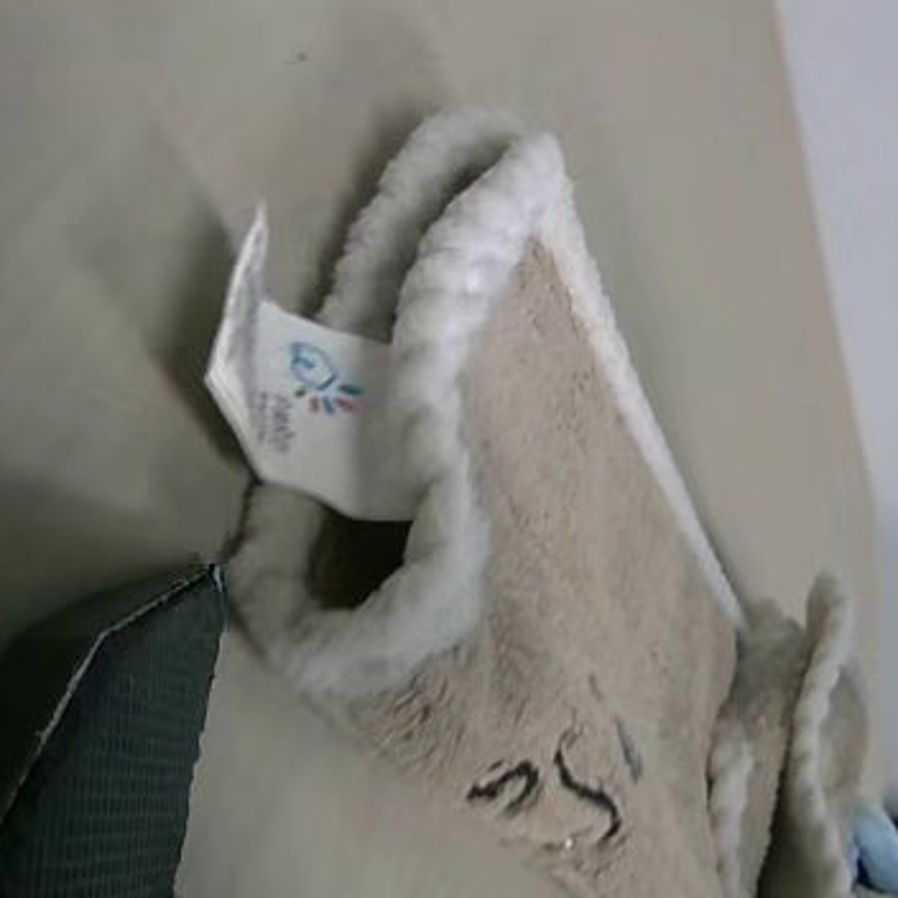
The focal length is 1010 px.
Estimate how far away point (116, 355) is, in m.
0.091
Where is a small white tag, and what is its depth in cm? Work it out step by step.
Position in the image: (294, 383)
Edges: (225, 302), (409, 507)
Span in the image = sqrt((409 - 225)**2 + (507 - 302)**2) = 275 px
True span ~ 2.8 cm
Distance = focal length * true span / span in the image = 1010 * 2.8 / 275 = 10.3 cm
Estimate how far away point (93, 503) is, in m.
0.088
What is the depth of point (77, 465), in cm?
8.7
